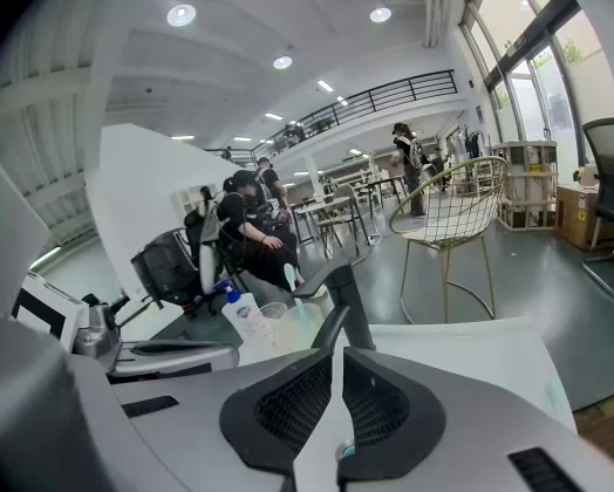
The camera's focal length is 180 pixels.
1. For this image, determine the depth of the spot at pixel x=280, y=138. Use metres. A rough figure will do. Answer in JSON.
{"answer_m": 6.2}
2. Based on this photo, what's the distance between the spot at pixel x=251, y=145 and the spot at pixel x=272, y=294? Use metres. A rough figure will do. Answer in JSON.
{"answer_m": 6.7}
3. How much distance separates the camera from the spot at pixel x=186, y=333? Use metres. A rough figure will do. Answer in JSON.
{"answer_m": 0.8}
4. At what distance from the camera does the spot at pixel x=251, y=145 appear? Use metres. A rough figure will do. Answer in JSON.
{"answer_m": 6.5}
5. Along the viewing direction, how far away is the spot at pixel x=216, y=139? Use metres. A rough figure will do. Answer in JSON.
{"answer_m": 6.1}
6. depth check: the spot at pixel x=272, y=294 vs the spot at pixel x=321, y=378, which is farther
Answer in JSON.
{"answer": "spot at pixel x=272, y=294"}
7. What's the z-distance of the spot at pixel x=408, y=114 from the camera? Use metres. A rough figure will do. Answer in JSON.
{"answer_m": 3.9}
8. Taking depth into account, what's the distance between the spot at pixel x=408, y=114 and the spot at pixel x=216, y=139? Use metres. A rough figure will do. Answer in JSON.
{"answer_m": 6.6}
